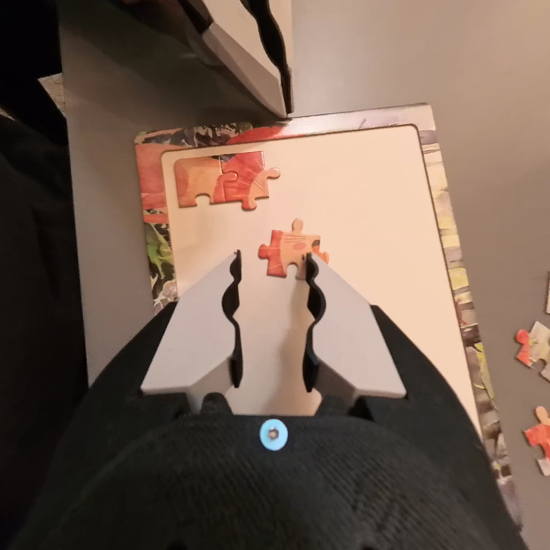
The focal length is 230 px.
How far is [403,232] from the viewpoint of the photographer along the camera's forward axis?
0.166m

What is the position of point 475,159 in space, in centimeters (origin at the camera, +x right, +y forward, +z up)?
(15.1, 17.4, 8.7)

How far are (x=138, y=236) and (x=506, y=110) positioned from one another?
0.291 m

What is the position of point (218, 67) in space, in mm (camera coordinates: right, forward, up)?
(-41, 169, 152)

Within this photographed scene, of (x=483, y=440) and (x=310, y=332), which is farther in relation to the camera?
(x=483, y=440)

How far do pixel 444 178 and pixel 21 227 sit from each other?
0.904 feet

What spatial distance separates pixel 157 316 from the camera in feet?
0.280

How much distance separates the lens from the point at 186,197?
160mm

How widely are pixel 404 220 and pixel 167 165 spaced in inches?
6.82

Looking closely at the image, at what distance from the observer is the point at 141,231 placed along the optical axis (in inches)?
6.15

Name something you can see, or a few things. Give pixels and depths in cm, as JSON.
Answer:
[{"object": "table", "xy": [446, 59], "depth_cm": 18.0}, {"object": "tray", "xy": [387, 128], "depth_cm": 17.3}]

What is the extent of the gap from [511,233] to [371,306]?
0.534 feet

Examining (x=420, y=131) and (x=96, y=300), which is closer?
(x=96, y=300)

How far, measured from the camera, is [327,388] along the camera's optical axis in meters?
0.071

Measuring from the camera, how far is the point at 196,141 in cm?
16.3

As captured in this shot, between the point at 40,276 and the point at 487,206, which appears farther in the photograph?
the point at 487,206

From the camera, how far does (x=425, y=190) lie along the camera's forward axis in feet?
0.556

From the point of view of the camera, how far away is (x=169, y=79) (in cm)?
16.6
